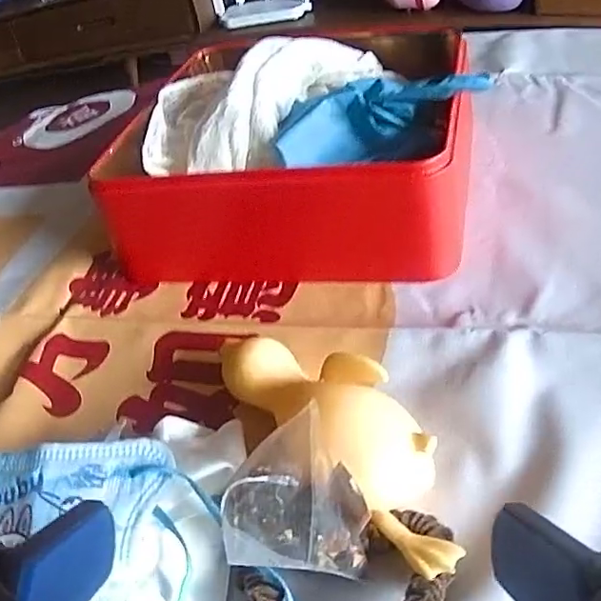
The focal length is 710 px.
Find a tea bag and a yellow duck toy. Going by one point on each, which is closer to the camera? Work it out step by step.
Tea bag: pixel (292, 507), depth ≈ 20.9 cm
Yellow duck toy: pixel (367, 430), depth ≈ 23.1 cm
Depths: 20.9 < 23.1
Closer to the camera: tea bag
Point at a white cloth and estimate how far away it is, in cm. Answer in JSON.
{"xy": [218, 120], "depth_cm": 36.4}
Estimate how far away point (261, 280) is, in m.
0.358
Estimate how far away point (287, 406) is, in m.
0.258
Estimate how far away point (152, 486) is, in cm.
23.3
